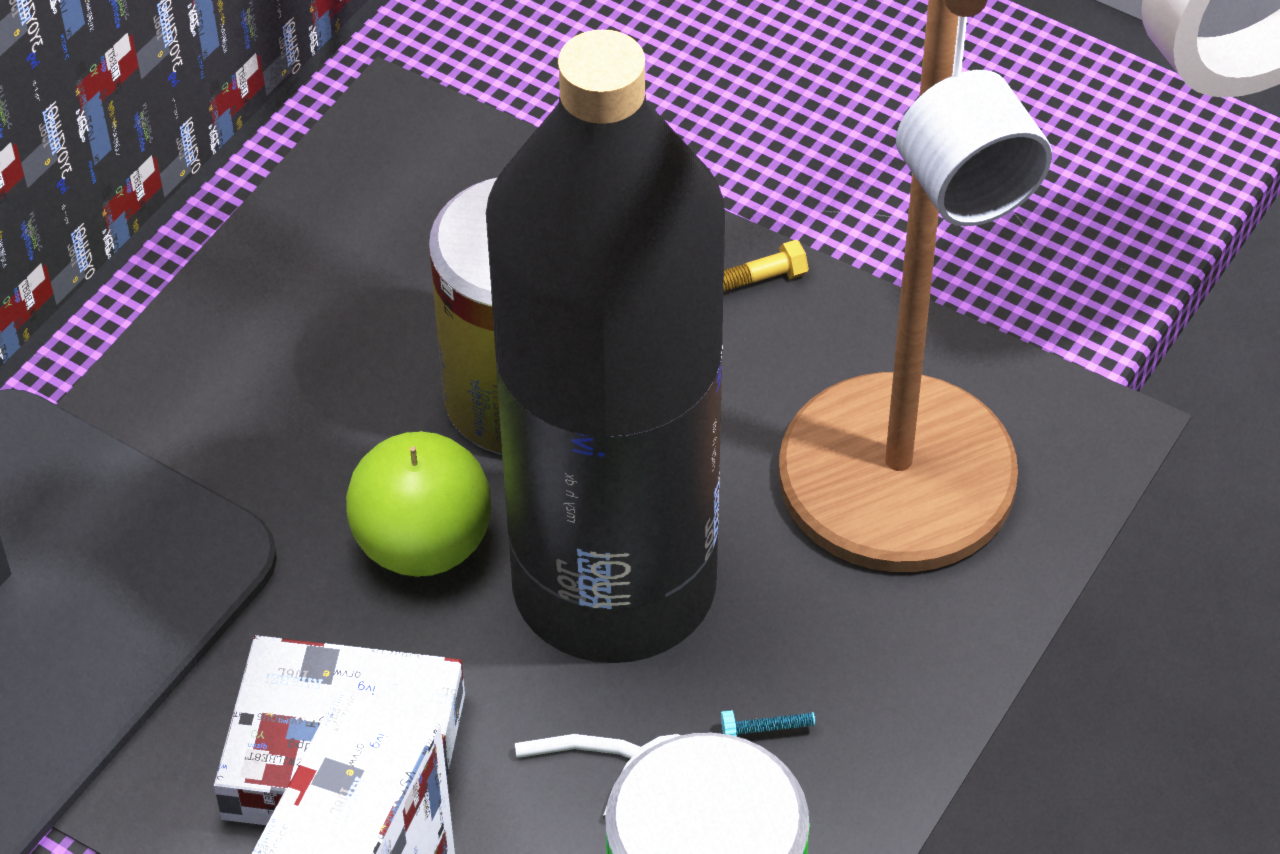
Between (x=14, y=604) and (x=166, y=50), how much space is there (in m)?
0.251

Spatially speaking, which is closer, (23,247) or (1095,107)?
(23,247)

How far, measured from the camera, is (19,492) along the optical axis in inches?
51.34

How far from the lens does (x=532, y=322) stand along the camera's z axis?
3.604ft

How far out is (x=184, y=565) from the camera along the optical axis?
1280 mm

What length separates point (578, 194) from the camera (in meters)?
1.061

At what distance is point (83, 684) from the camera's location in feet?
4.077

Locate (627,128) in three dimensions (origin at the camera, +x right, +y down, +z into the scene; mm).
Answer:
(-4, -104, 1050)

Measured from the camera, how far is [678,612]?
1.246m

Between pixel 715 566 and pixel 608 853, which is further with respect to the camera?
pixel 715 566

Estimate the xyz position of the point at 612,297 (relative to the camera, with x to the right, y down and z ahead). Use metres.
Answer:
(-0.010, -0.046, 1.075)

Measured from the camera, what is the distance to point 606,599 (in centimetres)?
122.2

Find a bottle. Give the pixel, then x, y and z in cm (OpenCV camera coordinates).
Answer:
[609, 364], at (-1.1, -2.3, 110.3)

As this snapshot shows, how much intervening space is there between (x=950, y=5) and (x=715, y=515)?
1.210 ft

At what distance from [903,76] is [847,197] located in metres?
0.085

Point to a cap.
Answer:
(973,148)

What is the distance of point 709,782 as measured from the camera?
3.594ft

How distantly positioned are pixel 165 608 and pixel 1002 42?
1.682 ft

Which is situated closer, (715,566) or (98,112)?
(98,112)
